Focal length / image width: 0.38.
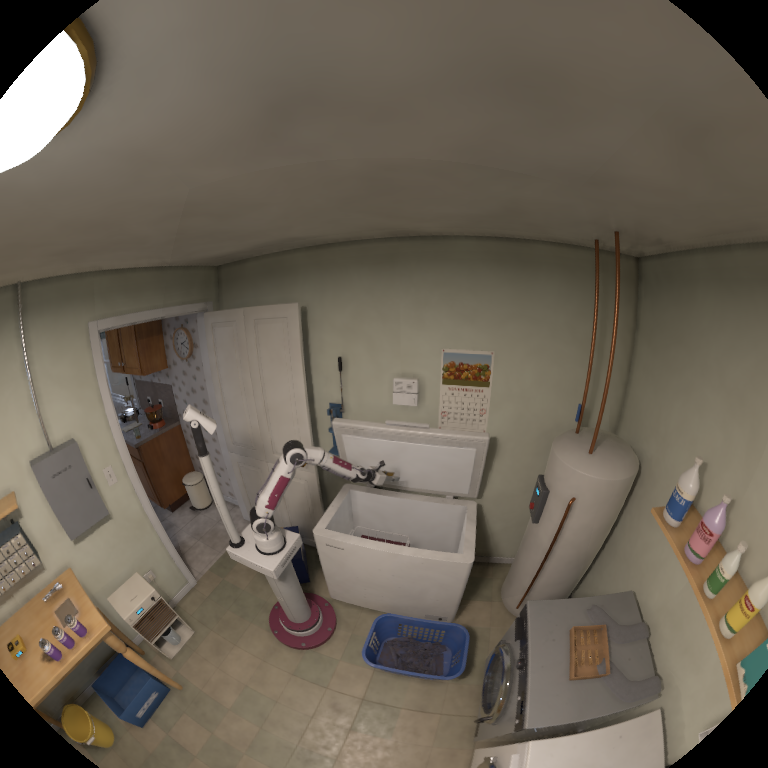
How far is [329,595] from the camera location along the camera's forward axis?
5.647 ft

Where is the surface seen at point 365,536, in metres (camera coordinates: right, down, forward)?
(-0.132, 1.089, 1.859)

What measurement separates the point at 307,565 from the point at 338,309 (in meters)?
1.990

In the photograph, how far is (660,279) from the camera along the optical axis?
910 mm

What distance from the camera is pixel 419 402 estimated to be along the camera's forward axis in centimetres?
173.1

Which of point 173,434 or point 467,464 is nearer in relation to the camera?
point 467,464

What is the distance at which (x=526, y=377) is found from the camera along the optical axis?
150.4 centimetres

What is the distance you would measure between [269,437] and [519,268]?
192.7cm

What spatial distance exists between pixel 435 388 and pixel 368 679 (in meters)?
1.892

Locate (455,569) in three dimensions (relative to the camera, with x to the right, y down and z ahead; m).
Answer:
(0.370, 0.961, 1.248)

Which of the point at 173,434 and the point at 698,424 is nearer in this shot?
the point at 698,424

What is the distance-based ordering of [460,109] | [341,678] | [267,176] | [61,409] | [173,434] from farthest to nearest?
[173,434] → [341,678] → [61,409] → [267,176] → [460,109]

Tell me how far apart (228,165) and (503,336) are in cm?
145.9

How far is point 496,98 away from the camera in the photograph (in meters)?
0.268

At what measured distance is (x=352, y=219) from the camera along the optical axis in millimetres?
1088

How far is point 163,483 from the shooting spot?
228.1 centimetres

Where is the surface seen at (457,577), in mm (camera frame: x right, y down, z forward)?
(393, 1033, 1264)

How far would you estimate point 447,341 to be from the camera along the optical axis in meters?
1.577

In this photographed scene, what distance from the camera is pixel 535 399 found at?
1522 millimetres

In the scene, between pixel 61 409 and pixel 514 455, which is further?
pixel 514 455

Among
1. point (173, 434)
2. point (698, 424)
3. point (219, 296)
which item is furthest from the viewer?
point (173, 434)

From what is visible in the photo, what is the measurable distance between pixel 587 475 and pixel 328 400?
1590 millimetres

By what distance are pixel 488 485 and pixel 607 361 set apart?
3.620 ft
